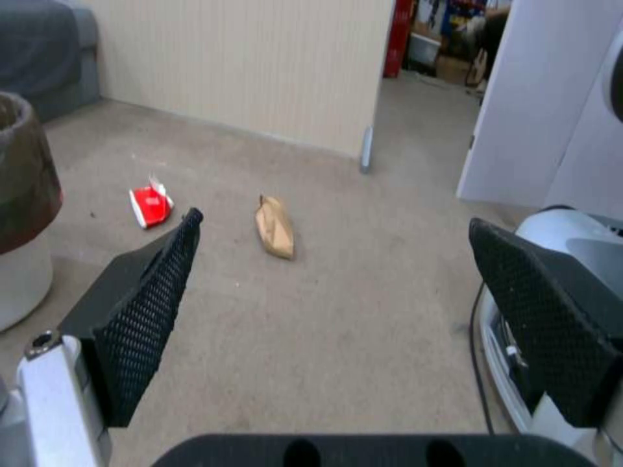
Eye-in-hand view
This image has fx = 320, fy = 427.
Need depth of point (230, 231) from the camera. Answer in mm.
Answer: 875 mm, roughly.
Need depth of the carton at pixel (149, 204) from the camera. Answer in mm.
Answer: 856 mm, roughly.
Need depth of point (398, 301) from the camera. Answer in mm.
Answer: 775 mm, roughly.
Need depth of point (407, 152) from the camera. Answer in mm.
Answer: 1626 mm, roughly.
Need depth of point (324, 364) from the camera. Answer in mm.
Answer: 606 mm, roughly.
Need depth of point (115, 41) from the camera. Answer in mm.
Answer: 1365 mm, roughly.
